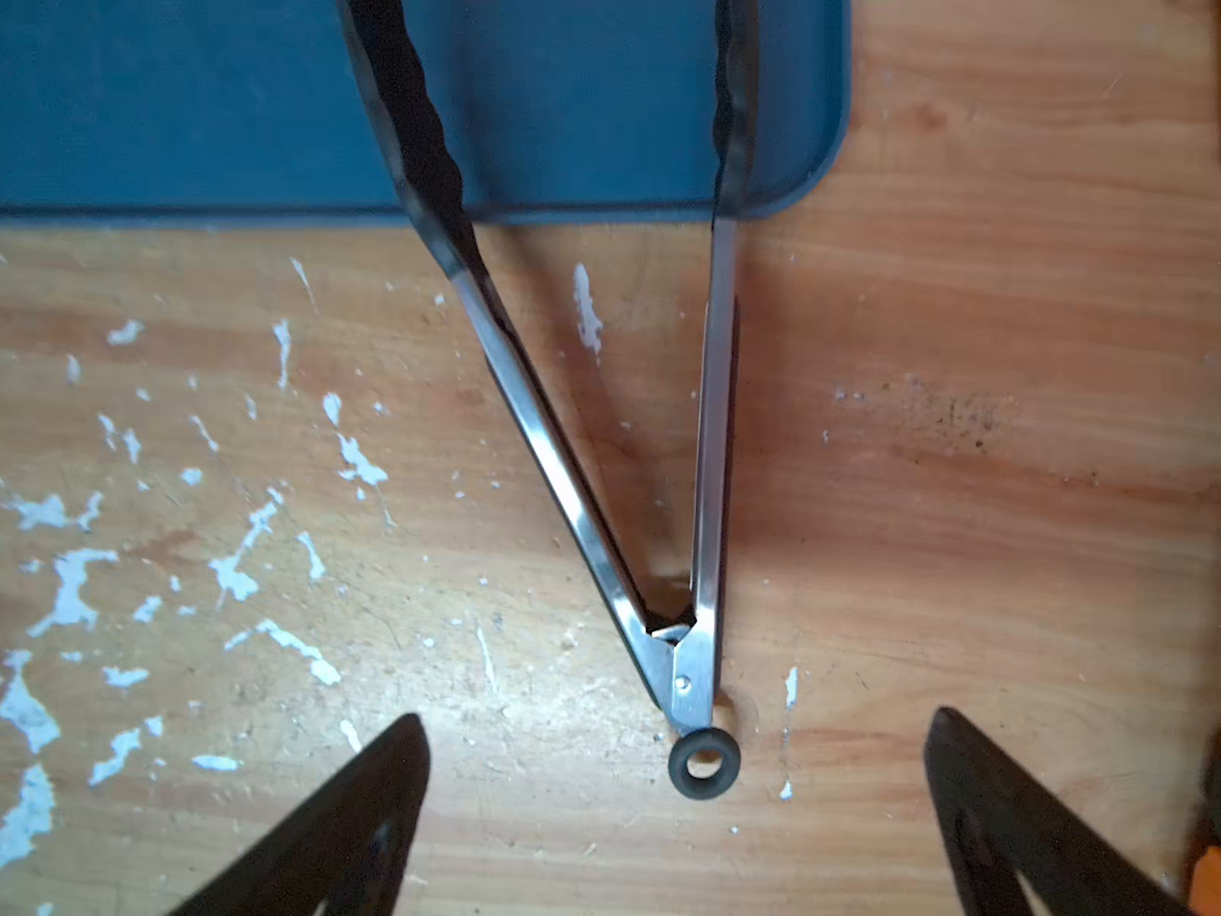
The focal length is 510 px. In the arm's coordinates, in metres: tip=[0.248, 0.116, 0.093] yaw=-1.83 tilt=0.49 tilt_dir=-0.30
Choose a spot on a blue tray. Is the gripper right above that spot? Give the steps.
Blue tray: at (143, 109)
Spot straight below the gripper: (677, 628)
Error right in the image: about -0.177 m
Error up in the image: about 0.154 m
Image right, in the arm's axes = (cos(yaw), sin(yaw)) = (cos(-1.83), sin(-1.83)) = (-0.256, -0.967)
Image up, in the arm's axes = (-sin(yaw), cos(yaw)) = (0.967, -0.256)
Move = error right * image right + error up * image up = -0.177 * (-0.256, -0.967) + 0.154 * (0.967, -0.256) = (0.194, 0.132) m
New position = tip + move = (0.248, 0.116) + (0.194, 0.132) = (0.442, 0.248) m
Length of the move = sqrt(0.194^2 + 0.132^2) = 0.235 m
Lined up (within 0.02 m)? 0.235 >= 0.02, so no
